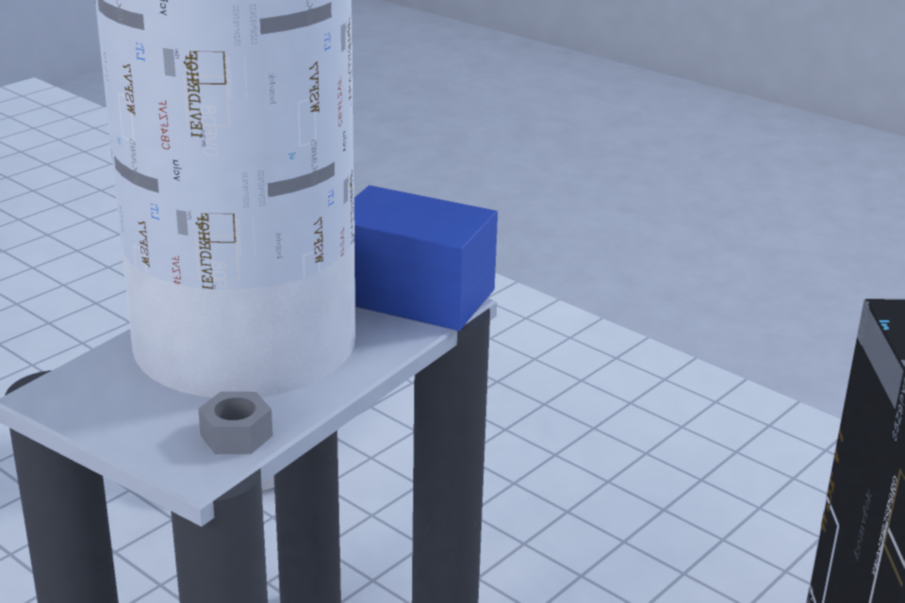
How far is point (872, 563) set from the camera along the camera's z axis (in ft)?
1.678

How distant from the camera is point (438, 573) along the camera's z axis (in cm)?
53.9

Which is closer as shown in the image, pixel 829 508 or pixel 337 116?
pixel 337 116

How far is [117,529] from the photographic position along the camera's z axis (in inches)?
26.34

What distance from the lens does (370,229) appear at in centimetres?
47.9

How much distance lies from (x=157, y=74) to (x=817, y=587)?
35.7cm

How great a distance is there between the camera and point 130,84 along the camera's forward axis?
400mm

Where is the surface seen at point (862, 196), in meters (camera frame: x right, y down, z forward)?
(0.860, -0.221, 2.893)

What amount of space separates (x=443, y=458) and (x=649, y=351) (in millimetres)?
339

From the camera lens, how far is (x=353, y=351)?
46.9 cm

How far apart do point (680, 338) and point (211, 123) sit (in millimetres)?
2018

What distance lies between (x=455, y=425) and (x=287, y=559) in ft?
0.427

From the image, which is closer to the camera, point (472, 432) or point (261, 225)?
point (261, 225)

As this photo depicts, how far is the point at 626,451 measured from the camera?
2.415 feet

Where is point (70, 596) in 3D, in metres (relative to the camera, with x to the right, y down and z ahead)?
(-0.130, 0.101, 0.469)

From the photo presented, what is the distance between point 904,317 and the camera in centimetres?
51.3

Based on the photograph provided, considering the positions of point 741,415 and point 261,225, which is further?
point 741,415
